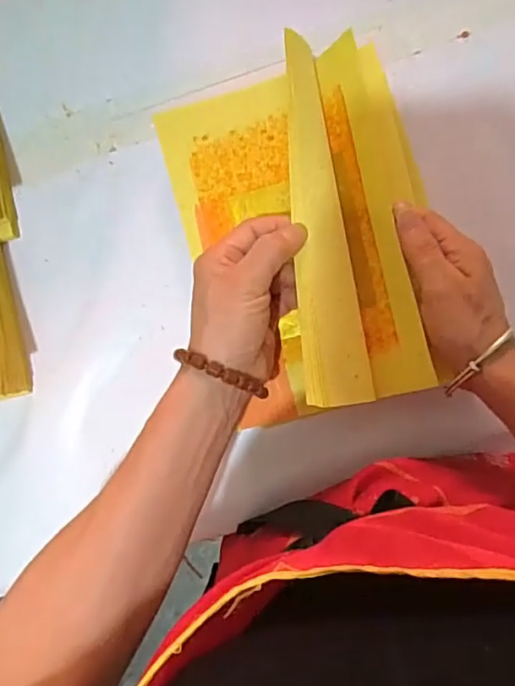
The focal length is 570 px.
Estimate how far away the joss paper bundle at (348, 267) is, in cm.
37.0
